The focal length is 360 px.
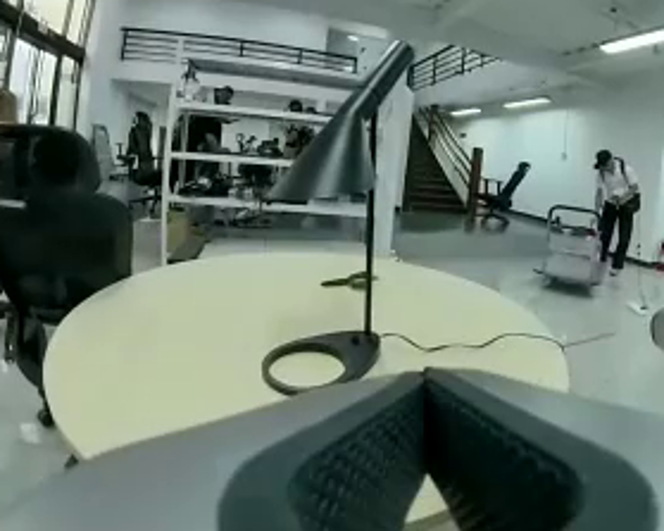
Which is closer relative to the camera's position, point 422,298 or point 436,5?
point 422,298

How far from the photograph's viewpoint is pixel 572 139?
4568 millimetres

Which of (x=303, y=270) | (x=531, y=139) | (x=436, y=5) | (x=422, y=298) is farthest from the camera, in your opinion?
(x=531, y=139)

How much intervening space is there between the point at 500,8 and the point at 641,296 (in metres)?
3.52

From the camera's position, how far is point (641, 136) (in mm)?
3651

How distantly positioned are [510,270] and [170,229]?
3.50 metres

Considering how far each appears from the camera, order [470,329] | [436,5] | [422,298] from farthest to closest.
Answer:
[436,5]
[422,298]
[470,329]

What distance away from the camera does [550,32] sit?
325.0cm

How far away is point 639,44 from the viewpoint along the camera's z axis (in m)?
2.14

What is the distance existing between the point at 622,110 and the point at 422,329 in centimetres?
553.6

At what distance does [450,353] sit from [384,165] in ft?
10.53

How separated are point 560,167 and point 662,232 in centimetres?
190.8

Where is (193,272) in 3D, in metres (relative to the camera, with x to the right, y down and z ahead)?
(-0.379, 0.026, 1.013)

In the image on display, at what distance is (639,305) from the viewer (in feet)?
8.77

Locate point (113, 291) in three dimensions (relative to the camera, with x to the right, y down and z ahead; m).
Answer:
(-0.508, 0.073, 0.826)

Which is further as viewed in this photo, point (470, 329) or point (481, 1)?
point (481, 1)

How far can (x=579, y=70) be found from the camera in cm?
386.1

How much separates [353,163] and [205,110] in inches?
117.50

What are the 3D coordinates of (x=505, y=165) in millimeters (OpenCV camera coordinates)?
(3009, -1708, 5612)

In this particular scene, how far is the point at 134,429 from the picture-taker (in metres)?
0.44

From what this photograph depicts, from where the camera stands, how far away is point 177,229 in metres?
3.19

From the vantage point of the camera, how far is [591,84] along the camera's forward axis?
13.345ft

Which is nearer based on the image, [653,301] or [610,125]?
[653,301]
